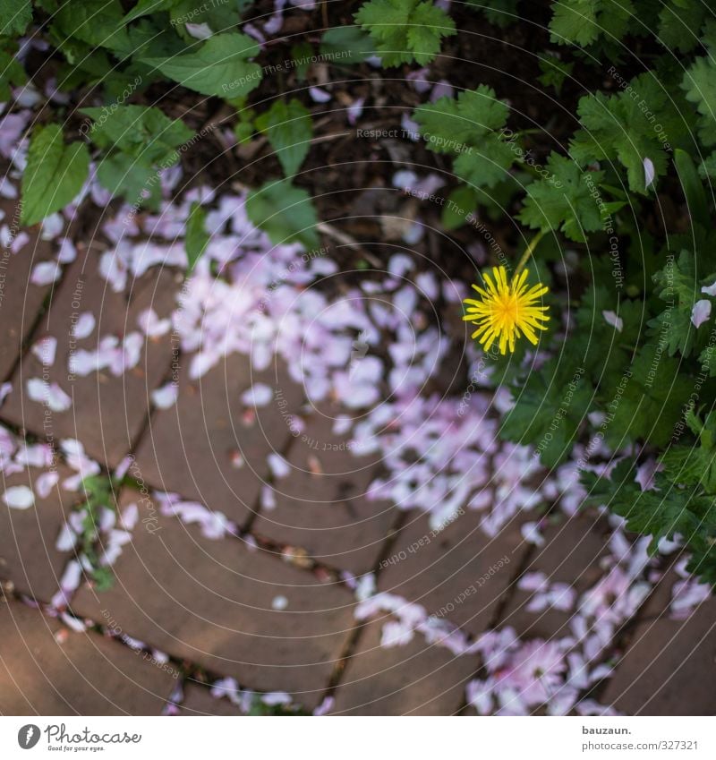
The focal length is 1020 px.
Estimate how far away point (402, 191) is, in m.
0.614
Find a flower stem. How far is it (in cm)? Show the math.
Position in the image: (529, 251)
Opposite edges: (514, 276), (542, 229)
Size in the image = sqrt((542 - 514)^2 + (276 - 229)^2) = 55 px
Physical size ≈ 3.1 cm
Depth = focal length * physical size / size in the image = 1020 * 3.1 / 55 = 57.5 cm
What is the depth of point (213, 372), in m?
0.628
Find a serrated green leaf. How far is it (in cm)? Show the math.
Position in the image: (215, 66)
Opposite edges: (142, 62), (259, 66)
Size in the image = sqrt((259 - 142)^2 + (66 - 62)^2) = 117 px
Physical size ≈ 6.7 cm
Depth = focal length * physical size / size in the image = 1020 * 6.7 / 117 = 58.4 cm
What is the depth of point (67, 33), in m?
0.590
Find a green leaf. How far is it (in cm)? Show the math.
Position in the image: (646, 503)
Opposite edges: (582, 480), (699, 523)
Size in the image = sqrt((699 - 582)^2 + (523 - 480)^2) = 125 px
Physical size ≈ 6.7 cm
Depth = focal length * physical size / size in the image = 1020 * 6.7 / 125 = 54.7 cm
